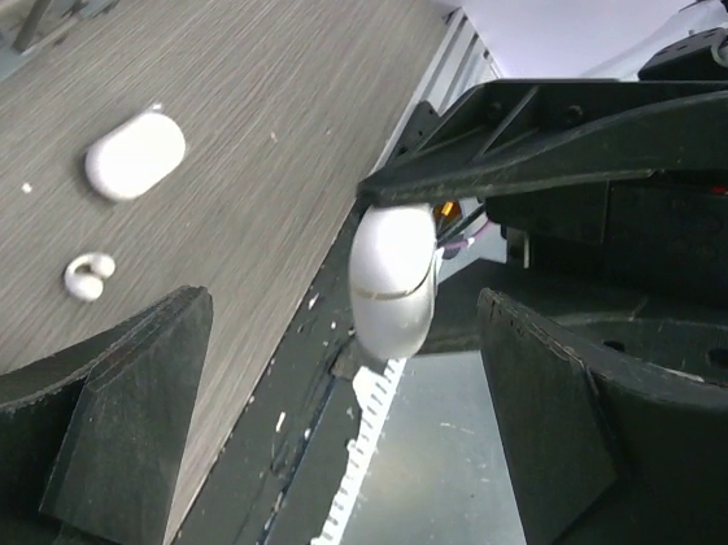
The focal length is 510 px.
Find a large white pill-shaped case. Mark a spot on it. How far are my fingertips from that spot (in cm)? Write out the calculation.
Where the fingertips would meet: at (342, 299), depth ≈ 14.9 cm
Large white pill-shaped case: at (126, 162), depth ≈ 29.9 cm
Ahead = object depth - fingertip depth = 29.9 - 14.9 = 15.0 cm
Right of the fingertips ≈ -13.1 cm
Down from the fingertips ≈ -6.2 cm
Distance = √(ahead² + right² + down²) = √(15.0² + (-13.1)² + (-6.2)²) = 20.9 cm
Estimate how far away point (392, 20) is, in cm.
57.4
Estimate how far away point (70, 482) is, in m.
0.075
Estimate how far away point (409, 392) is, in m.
0.464
